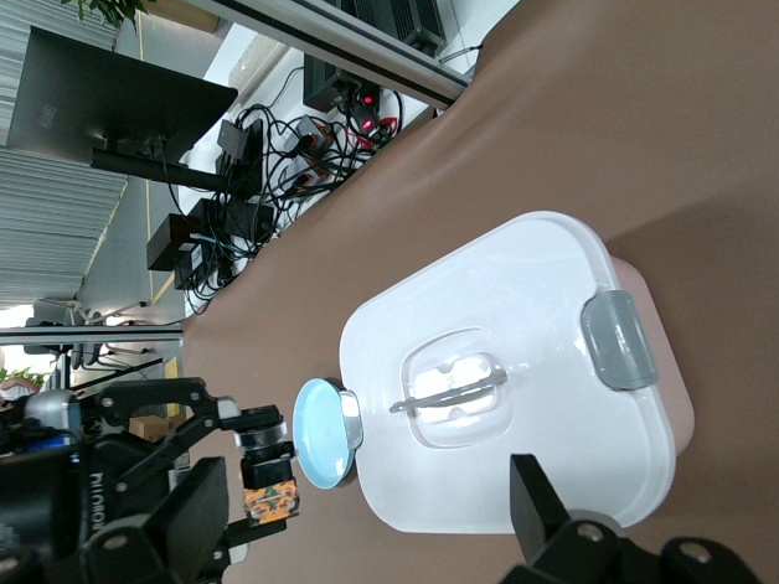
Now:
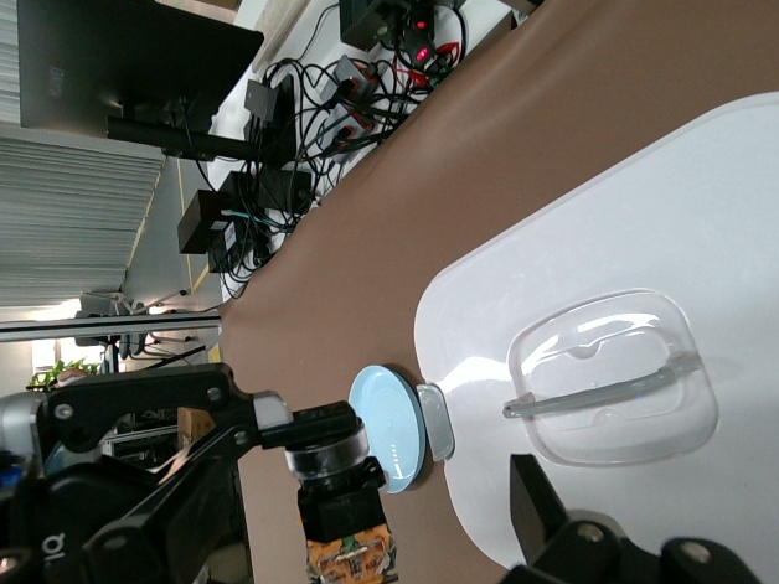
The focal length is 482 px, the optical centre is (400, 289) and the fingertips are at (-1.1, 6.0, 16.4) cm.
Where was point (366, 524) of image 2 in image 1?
[281, 480]
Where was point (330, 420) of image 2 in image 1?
[264, 415]
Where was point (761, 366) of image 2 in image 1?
[534, 379]
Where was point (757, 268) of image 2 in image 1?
[536, 318]
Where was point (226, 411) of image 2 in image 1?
[201, 407]
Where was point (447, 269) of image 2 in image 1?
[365, 304]
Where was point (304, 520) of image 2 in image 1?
[244, 476]
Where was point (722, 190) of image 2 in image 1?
[520, 267]
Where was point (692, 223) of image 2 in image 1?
[505, 287]
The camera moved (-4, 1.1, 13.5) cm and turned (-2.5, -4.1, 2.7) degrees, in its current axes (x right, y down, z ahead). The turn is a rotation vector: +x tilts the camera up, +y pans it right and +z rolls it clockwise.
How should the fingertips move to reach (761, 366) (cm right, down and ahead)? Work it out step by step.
Match in image 1: (534, 379)
Lens distortion: small
Corrected for the turn = (534, 379) rotated by (2.5, 4.1, -2.7) degrees = (575, 352)
Parallax in x = 575 - 761 = -186 px
Pixels from centre = 575 - 400 = 175 px
Depth = (focal length * move right - pixels from centre * move ahead) / parallax = (482 * (-4) - 175 * 13.5) / (-186) = (-1928 - 2362.5) / (-186) = -4290.5 / (-186) = 23.1 cm
Right of the camera: about 17.5 cm
Down from the camera: about 3.7 cm
From the fingertips = (right, down, depth) - fingertips = (17.5, 3.7, 23.1) - (-1.1, 6.0, 16.4) = (18.6, -2.3, 6.7) cm
Between the fingers? no
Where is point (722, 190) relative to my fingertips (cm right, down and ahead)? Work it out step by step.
Match in image 1: (520, 267)
Lens distortion: small
Corrected for the turn = (520, 267) rotated by (2.5, 4.1, -2.7) degrees = (556, 239)
Parallax in x = 556 - 722 = -166 px
Pixels from centre = 556 - 400 = 156 px
Depth = (focal length * move right - pixels from centre * move ahead) / parallax = (482 * (-4) - 156 * 13.5) / (-166) = (-1928 - 2106) / (-166) = -4034 / (-166) = 24.3 cm
Right of the camera: about 16.5 cm
Down from the camera: about -5.1 cm
From the fingertips = (right, down, depth) - fingertips = (16.5, -5.1, 24.3) - (-1.1, 6.0, 16.4) = (17.6, -11.1, 7.9) cm
Between the fingers? no
